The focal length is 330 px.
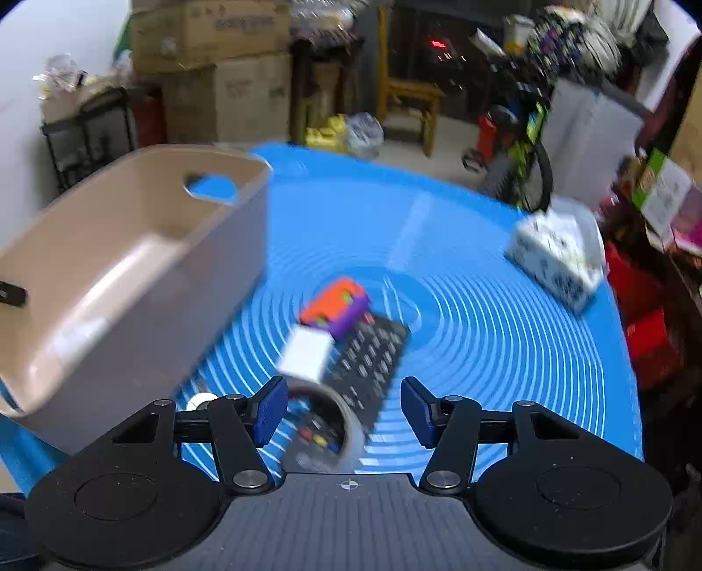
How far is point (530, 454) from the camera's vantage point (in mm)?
59

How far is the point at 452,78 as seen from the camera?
233.8cm

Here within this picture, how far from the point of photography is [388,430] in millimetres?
236

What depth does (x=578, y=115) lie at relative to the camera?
3.158ft

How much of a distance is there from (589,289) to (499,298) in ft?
0.395

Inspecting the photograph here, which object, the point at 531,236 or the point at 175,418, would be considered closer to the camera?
the point at 175,418

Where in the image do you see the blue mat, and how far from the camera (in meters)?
(483, 330), 0.315 meters

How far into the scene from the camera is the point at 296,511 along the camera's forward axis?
4.9 cm

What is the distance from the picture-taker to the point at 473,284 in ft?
1.180

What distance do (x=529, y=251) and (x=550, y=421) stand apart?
360mm

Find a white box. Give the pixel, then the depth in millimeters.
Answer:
[307, 354], 252 millimeters

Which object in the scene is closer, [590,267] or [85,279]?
[85,279]

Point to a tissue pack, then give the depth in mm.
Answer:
[557,259], 338 mm

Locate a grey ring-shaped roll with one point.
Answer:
(338, 417)

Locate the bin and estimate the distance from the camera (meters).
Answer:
(132, 246), 0.336 meters

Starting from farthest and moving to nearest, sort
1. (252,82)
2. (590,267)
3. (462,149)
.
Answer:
1. (462,149)
2. (252,82)
3. (590,267)

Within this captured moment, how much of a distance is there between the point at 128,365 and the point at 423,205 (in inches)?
17.30

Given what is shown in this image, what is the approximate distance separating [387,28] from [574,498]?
2125 mm

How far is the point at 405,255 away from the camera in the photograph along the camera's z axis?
0.383 meters

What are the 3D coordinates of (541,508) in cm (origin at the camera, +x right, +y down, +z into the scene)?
(3.4, 3.5, 4.3)

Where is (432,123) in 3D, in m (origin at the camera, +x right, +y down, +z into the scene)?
(0.498, -1.087, 1.665)

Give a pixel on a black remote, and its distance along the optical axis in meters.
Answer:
(373, 356), 0.260 meters

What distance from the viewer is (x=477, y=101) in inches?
94.57
